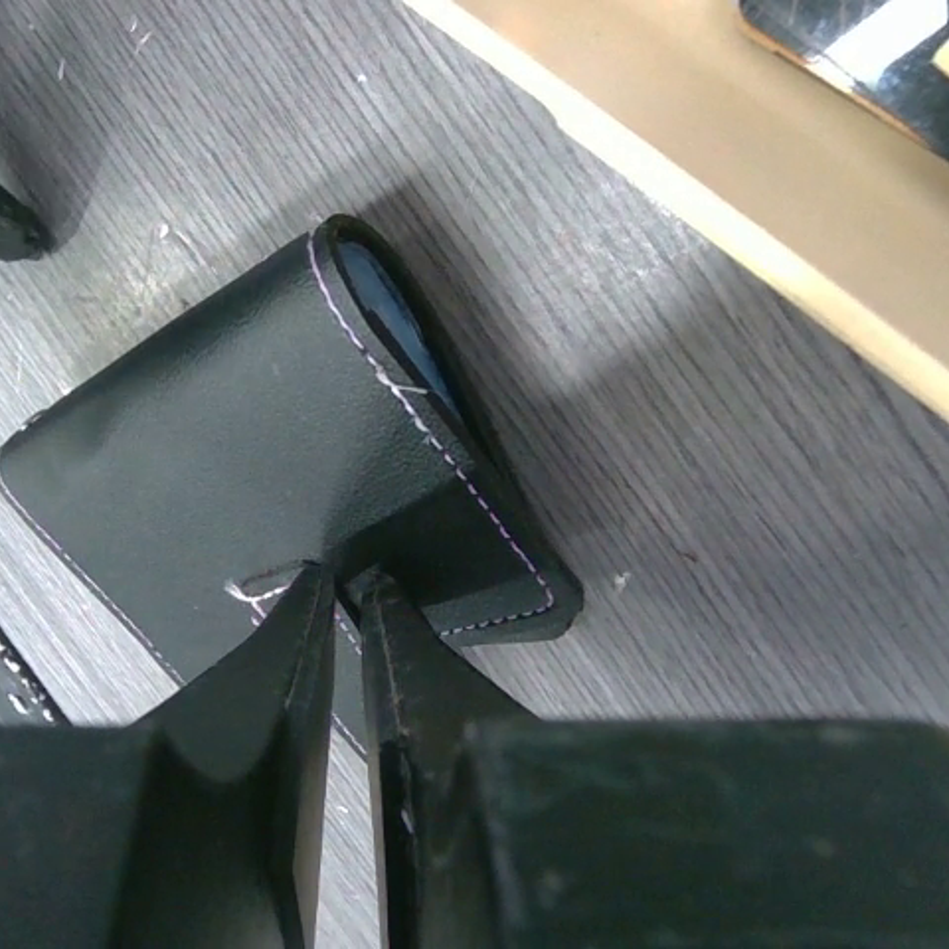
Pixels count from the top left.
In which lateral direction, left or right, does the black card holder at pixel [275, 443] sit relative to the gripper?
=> left
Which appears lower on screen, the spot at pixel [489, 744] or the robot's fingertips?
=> the spot at pixel [489, 744]
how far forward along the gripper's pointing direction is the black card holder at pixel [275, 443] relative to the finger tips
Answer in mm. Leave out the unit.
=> 13
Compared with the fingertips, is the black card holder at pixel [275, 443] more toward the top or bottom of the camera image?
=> top
